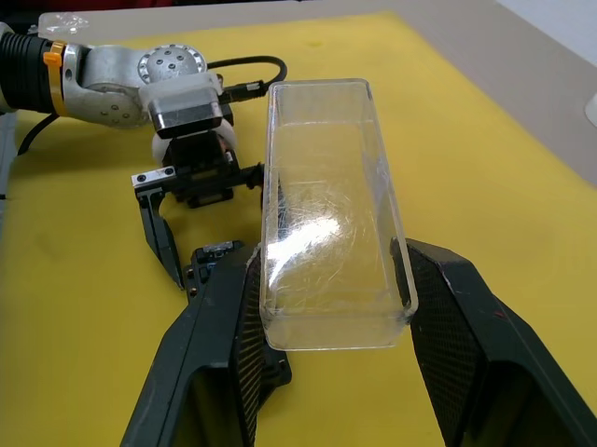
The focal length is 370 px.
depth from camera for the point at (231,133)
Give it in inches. 11.0 inches
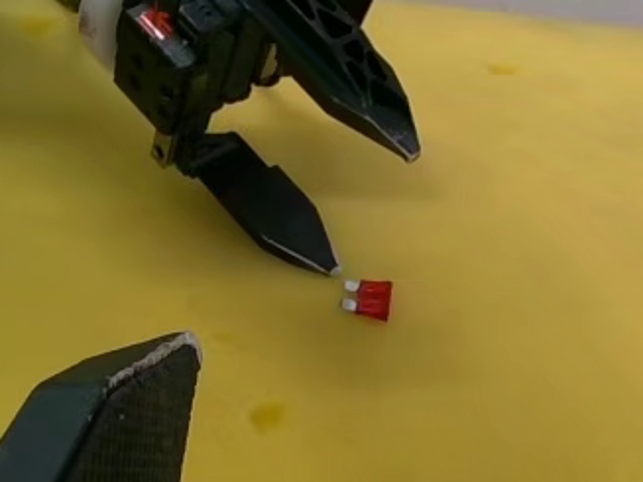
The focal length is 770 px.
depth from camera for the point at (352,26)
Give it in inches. 9.4 inches
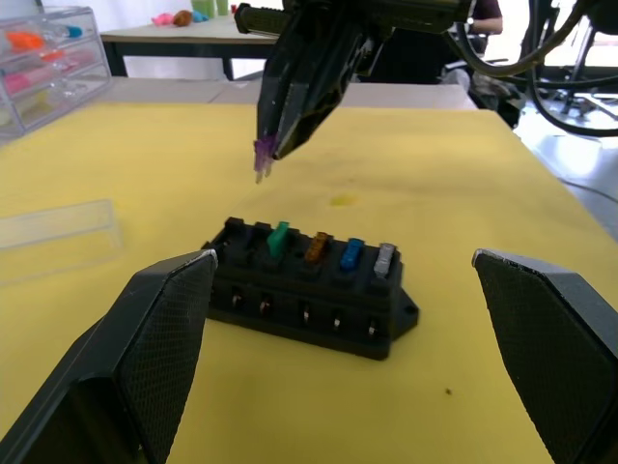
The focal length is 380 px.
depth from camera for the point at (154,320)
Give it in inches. 2.6 inches
